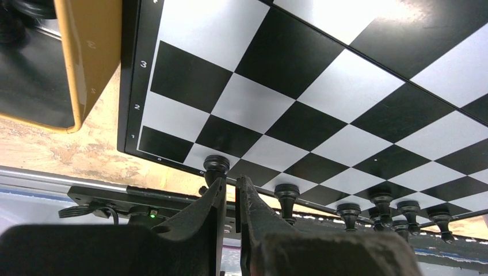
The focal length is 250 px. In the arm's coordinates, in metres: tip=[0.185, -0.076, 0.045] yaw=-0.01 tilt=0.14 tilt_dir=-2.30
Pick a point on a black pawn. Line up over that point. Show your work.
Black pawn: pixel (216, 165)
Going straight down, the gripper lands at: (238, 155)
Gap right in the image ~ -0.015 m
Gap up in the image ~ -0.008 m
Image right, in the arm's axes = (cos(yaw), sin(yaw)) = (cos(-0.01), sin(-0.01)) = (1.000, -0.010)
Image up, in the arm's axes = (-sin(yaw), cos(yaw)) = (0.010, 1.000)
Move = gap right * image right + gap up * image up = -0.015 * (1.000, -0.010) + (-0.008) * (0.010, 1.000) = (-0.015, -0.008) m
Target = tip + move = (0.185, -0.076) + (-0.015, -0.008) = (0.170, -0.084) m
Length of the move = sqrt((-0.015)**2 + (-0.008)**2) = 0.017 m
Already lined up (within 0.02 m)? 0.017 < 0.02, so yes
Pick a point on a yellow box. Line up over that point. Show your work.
Yellow box: pixel (86, 57)
Going straight down, the gripper lands at: (238, 155)
Gap right in the image ~ -0.040 m
Gap up in the image ~ 0.090 m
Image right, in the arm's axes = (cos(yaw), sin(yaw)) = (cos(-0.01), sin(-0.01)) = (1.000, -0.010)
Image up, in the arm's axes = (-sin(yaw), cos(yaw)) = (0.010, 1.000)
Move = gap right * image right + gap up * image up = -0.040 * (1.000, -0.010) + 0.090 * (0.010, 1.000) = (-0.039, 0.090) m
Target = tip + move = (0.185, -0.076) + (-0.039, 0.090) = (0.146, 0.014) m
Length of the move = sqrt((-0.039)**2 + 0.090**2) = 0.098 m
Already lined up (within 0.02 m)? 0.098 >= 0.02, so no
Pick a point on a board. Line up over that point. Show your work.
Board: pixel (130, 69)
Going straight down, the gripper lands at: (238, 155)
Gap right in the image ~ -0.047 m
Gap up in the image ~ 0.065 m
Image right, in the arm's axes = (cos(yaw), sin(yaw)) = (cos(-0.01), sin(-0.01)) = (1.000, -0.010)
Image up, in the arm's axes = (-sin(yaw), cos(yaw)) = (0.010, 1.000)
Move = gap right * image right + gap up * image up = -0.047 * (1.000, -0.010) + 0.065 * (0.010, 1.000) = (-0.046, 0.065) m
Target = tip + move = (0.185, -0.076) + (-0.046, 0.065) = (0.139, -0.011) m
Length of the move = sqrt((-0.046)**2 + 0.065**2) = 0.080 m
Already lined up (within 0.02 m)? 0.080 >= 0.02, so no
